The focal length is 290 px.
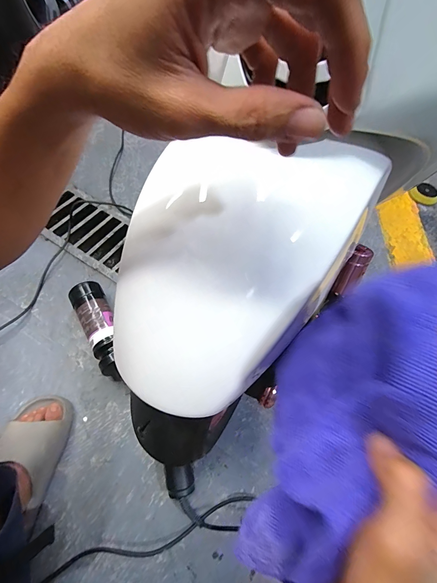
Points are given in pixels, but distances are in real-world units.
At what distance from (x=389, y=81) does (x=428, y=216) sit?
1.047 m

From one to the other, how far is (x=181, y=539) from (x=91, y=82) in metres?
0.705

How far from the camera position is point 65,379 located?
687mm

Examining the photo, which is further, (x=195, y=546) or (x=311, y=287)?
(x=195, y=546)

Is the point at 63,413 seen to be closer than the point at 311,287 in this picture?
No

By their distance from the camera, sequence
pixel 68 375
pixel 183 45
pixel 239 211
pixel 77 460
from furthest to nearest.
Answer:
pixel 68 375 > pixel 77 460 > pixel 239 211 > pixel 183 45

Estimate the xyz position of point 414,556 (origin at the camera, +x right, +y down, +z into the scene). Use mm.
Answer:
(93, 125, 139)

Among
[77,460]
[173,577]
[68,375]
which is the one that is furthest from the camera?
[68,375]

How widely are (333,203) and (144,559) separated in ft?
2.234

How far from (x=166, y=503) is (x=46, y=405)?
0.324 metres

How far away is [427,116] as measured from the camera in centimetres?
26.4

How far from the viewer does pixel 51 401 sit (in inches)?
25.17

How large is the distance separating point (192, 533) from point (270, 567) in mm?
456

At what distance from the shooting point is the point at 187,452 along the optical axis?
38.5 cm

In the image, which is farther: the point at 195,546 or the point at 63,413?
the point at 63,413

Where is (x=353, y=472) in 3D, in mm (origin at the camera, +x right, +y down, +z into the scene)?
(81, 109, 175)

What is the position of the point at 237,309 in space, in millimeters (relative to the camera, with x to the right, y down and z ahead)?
(16, 15, 247)

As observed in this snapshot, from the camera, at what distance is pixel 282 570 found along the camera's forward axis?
0.202 m

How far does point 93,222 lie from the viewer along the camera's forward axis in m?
0.935

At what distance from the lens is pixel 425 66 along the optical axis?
0.233m

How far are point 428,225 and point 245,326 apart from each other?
1.100 meters

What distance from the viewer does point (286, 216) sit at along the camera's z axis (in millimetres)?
241

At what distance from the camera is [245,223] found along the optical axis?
239 mm
